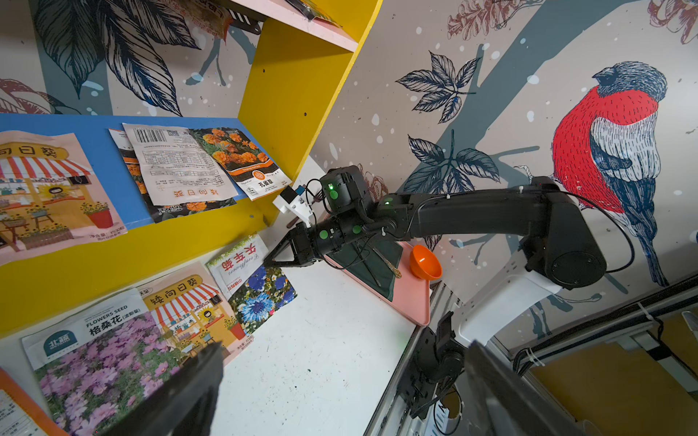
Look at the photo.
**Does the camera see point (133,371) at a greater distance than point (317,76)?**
no

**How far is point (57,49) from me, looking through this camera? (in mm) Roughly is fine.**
405 millimeters

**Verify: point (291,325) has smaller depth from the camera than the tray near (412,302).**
yes

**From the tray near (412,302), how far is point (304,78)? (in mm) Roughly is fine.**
575 millimeters

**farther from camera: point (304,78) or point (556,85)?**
point (556,85)

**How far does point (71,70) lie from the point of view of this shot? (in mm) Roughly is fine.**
432 millimeters

